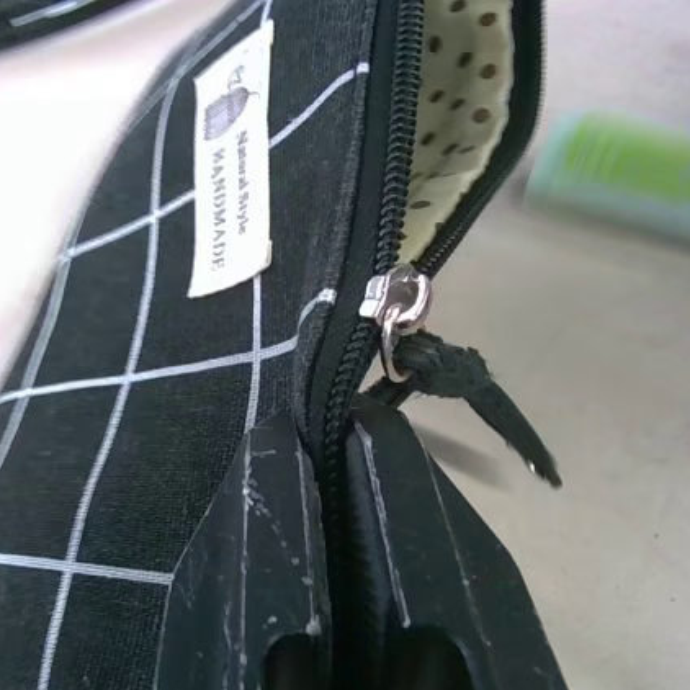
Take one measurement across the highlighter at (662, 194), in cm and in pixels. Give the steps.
Physical span ~ 2.9 cm
Edge pixels: (652, 234), (680, 131)
Apparent span = sqrt((680 - 652)**2 + (234 - 131)**2) = 107 px
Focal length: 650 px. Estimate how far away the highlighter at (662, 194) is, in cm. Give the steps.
Distance from the camera = focal length * physical span / apparent span = 650 * 2.9 / 107 = 17.6 cm
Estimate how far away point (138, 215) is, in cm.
16.7
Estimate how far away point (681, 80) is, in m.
0.202
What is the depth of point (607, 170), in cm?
17.7
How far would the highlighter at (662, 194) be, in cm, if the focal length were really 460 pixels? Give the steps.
Distance from the camera = focal length * physical span / apparent span = 460 * 2.9 / 107 = 12.5 cm
